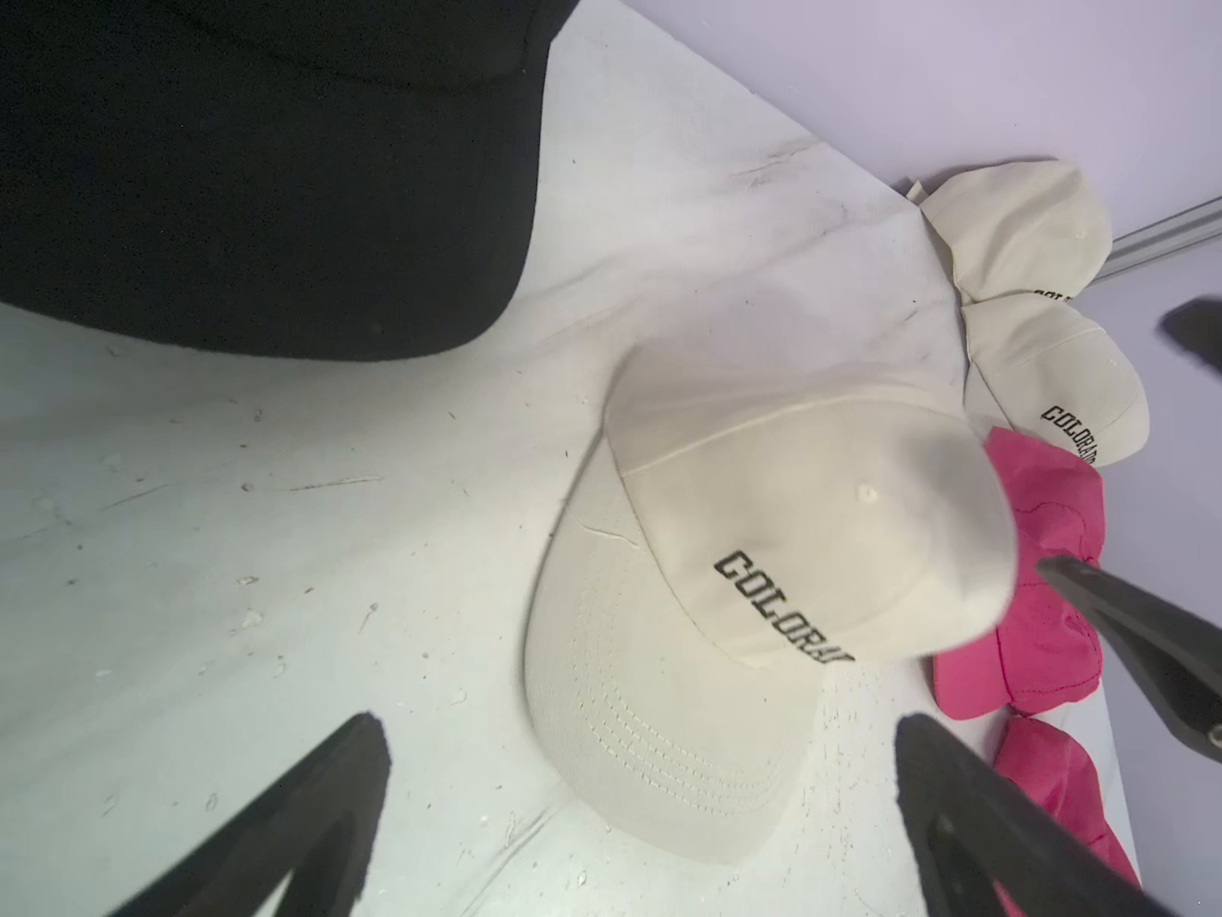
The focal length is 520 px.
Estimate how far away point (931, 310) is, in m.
0.464
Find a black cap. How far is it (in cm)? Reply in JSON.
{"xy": [243, 176], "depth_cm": 13.8}
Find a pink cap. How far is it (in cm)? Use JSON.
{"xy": [1032, 666], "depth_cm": 36.4}
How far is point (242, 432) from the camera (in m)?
0.163
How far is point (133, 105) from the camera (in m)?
0.127
